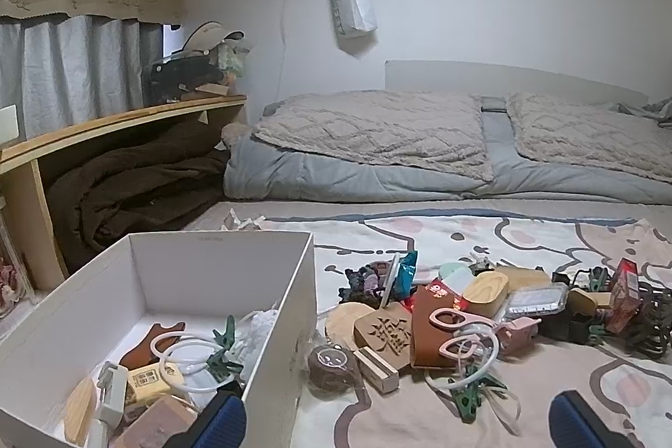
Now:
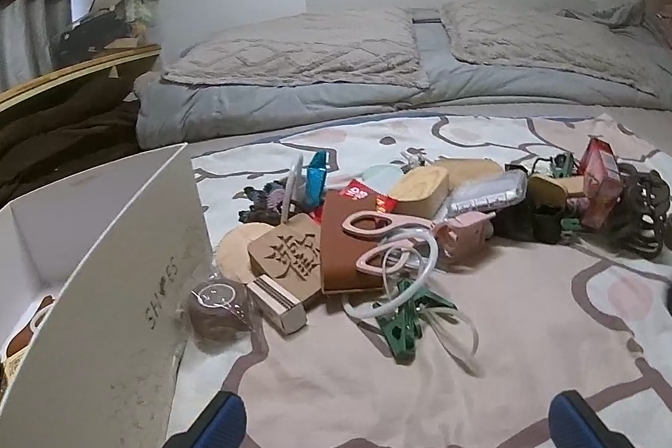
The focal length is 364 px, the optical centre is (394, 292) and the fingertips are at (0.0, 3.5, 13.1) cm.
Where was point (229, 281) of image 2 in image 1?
[340, 347]
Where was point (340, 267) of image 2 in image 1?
[427, 350]
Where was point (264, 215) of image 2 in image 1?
[364, 297]
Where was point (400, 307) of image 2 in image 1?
[469, 384]
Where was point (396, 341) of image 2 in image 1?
[464, 407]
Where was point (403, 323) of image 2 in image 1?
[470, 395]
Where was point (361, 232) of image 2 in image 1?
[442, 325]
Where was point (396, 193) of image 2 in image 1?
[469, 295]
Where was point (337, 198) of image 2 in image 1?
[424, 293]
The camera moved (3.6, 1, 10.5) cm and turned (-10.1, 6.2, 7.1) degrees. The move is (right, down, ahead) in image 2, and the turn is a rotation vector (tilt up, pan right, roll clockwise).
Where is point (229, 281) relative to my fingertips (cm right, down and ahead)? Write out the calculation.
Match in image 1: (340, 347)
Lens distortion: too large to triangulate
Depth ≈ 25.9 cm
Right of the camera ≈ -12.7 cm
Down from the camera ≈ -0.9 cm
Offset = (right, down, depth) − fingertips = (-12.7, -0.9, 25.9) − (0.0, 3.5, 13.1) = (-12.7, -4.4, 12.8) cm
Would closing now pinch that exact spot? no
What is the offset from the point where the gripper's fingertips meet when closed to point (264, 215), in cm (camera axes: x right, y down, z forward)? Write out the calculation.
Match in image 1: (364, 297)
Lens distortion: too large to triangulate
Depth ≈ 32.0 cm
Right of the camera ≈ -12.1 cm
Down from the camera ≈ -7.2 cm
Offset = (right, down, depth) − fingertips = (-12.1, -7.2, 32.0) − (0.0, 3.5, 13.1) = (-12.1, -10.7, 18.9) cm
Would closing now pinch that exact spot? no
